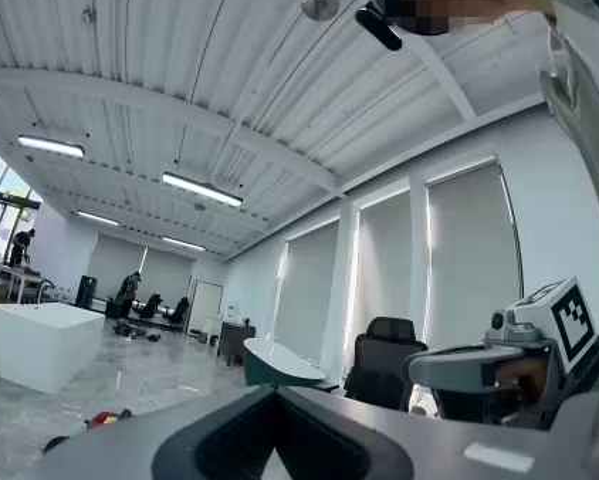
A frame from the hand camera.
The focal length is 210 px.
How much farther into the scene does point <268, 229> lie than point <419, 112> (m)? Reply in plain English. It's 2.45 m deeper.
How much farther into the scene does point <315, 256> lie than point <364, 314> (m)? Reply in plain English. It's 1.13 m deeper.
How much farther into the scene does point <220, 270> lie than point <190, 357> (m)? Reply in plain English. It's 2.09 m deeper.
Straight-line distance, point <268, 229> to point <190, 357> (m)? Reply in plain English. roughly 2.96 m
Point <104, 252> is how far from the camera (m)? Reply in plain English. Its depth is about 4.09 m.
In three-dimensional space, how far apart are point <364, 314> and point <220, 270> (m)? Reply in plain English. ~4.16 m
